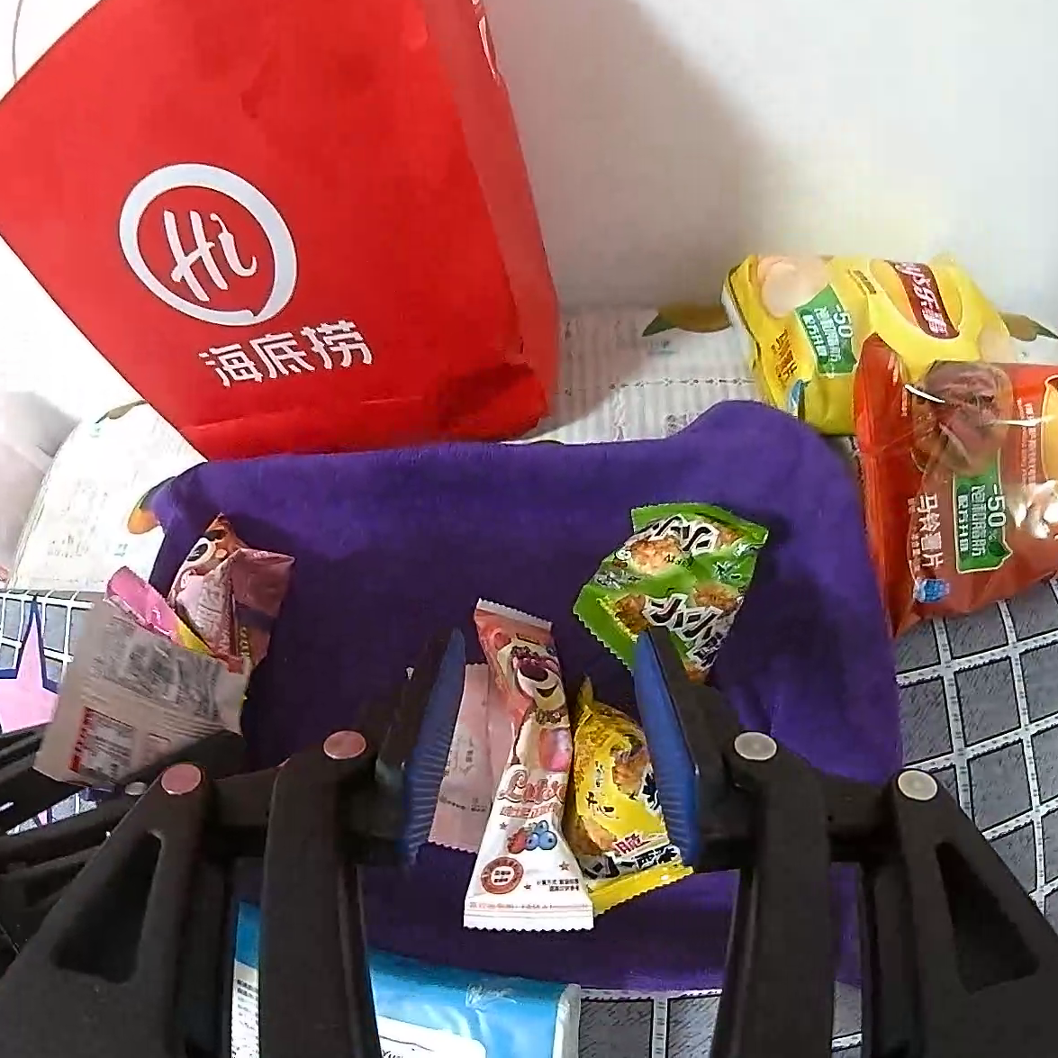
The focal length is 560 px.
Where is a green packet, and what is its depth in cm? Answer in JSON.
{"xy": [674, 581], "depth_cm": 18.6}
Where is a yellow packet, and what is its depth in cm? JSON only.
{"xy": [619, 778], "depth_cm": 14.4}
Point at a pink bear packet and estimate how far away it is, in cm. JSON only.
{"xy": [529, 742], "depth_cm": 17.1}
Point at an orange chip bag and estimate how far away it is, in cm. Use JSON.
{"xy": [999, 474], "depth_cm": 17.2}
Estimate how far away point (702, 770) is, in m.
0.074
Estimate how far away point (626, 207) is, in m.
0.285
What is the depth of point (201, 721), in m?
0.152
